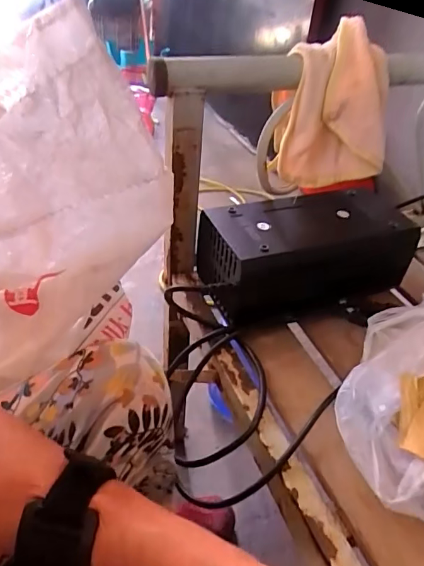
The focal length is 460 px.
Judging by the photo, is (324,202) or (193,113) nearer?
(193,113)

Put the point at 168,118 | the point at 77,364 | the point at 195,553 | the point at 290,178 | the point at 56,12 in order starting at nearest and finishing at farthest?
the point at 195,553, the point at 56,12, the point at 77,364, the point at 168,118, the point at 290,178

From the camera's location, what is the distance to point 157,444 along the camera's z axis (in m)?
0.321

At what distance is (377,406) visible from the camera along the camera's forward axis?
1.223ft

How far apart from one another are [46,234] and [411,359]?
303 mm

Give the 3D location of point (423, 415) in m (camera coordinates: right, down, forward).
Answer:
(0.167, 0.105, 0.362)

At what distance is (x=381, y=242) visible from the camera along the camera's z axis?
1.515ft

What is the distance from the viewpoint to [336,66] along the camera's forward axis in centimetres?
42.1

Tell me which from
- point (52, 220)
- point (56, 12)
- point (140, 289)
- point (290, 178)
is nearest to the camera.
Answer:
point (56, 12)

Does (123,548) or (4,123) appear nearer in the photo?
(123,548)

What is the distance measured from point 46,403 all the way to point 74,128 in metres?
0.174

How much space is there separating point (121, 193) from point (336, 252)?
223 mm

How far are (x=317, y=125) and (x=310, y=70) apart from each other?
50 millimetres

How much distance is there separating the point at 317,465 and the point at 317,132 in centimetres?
30.4

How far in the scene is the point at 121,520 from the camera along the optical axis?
212mm

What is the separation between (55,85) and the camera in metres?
0.278

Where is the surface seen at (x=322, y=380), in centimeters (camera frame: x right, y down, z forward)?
(9.9, 8.8, 41.2)

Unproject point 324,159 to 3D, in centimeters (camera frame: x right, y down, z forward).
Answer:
(11.6, -12.8, 47.5)

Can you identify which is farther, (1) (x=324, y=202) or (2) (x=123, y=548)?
(1) (x=324, y=202)

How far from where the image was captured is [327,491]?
13.49 inches

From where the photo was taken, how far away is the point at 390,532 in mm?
316

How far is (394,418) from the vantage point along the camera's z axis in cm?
37.2

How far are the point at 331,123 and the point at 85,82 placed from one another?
0.258 meters
